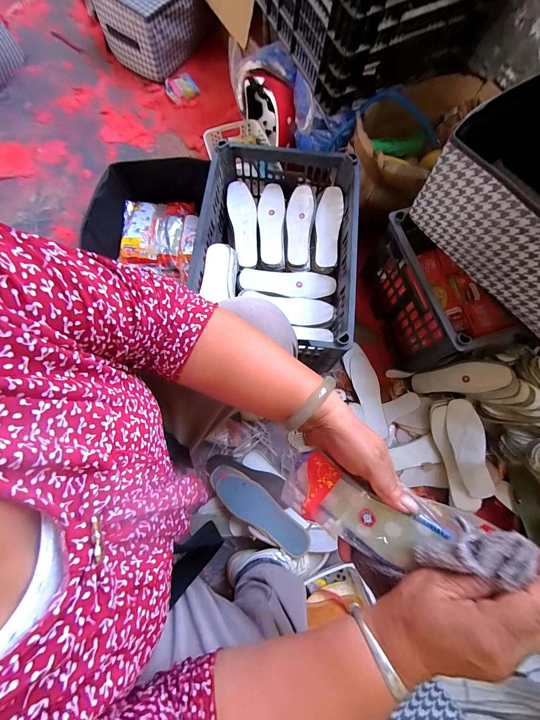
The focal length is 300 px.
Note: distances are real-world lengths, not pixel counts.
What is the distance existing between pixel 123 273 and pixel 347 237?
0.569 m

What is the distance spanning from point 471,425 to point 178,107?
146.7 centimetres

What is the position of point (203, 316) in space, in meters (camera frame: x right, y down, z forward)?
(-0.068, -0.044, 0.303)

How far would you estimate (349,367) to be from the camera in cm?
83.7

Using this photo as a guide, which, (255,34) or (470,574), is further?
(255,34)

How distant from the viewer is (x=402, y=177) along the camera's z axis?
0.715 meters

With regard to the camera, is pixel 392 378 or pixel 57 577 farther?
pixel 392 378

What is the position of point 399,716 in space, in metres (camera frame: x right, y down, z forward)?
(0.185, 0.508, 0.423)

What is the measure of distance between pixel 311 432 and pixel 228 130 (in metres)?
1.099

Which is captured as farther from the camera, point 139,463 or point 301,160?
point 301,160

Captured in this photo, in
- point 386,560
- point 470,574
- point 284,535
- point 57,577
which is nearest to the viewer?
point 57,577

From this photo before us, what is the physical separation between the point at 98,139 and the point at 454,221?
1.261 metres

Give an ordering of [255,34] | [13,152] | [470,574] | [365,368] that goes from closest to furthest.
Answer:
[470,574], [365,368], [255,34], [13,152]

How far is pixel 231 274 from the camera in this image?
71.8cm

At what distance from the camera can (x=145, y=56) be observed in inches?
46.22

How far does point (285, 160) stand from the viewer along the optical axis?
726mm

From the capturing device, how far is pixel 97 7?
112.8 centimetres

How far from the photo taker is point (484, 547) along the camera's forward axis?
22.7cm

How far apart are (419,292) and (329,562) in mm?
672

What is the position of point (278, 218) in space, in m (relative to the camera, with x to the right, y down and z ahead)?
(0.022, -0.370, 0.777)

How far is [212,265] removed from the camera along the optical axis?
69.4 cm

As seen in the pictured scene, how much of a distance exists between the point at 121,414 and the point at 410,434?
71.8 cm

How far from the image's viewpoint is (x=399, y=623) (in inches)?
8.90
